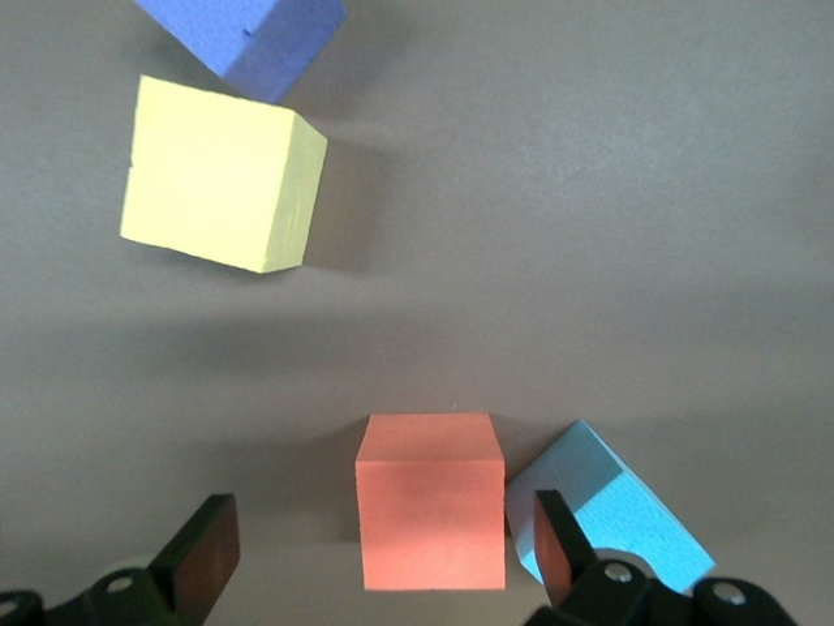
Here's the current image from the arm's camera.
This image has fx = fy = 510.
### How far from the camera would you say the purple block at (241, 37) is? In cm, please. Roughly is fine.
approx. 19 cm

### Please state the horizontal and vertical adjustment that aligns the gripper's axis with the purple block at (241, 37). In cm, please. Roughly is fine.
5 cm to the left, 16 cm up

### In the camera on the hand, the yellow block at (223, 174) is how much up or down from the gripper center line? In cm, please. Roughly is fine.
11 cm up

### displacement to the blue block at (613, 513), fingertip origin, gripper axes
In cm, please. Roughly is fine.
9 cm to the right, 3 cm down, 4 cm forward

### how far do the fingers have to go forward to get to the yellow block at (223, 174)
In cm, please. Roughly is fine.
approx. 4 cm

### Does reaching the yellow block at (223, 174) mean moving the hand left or right?
left

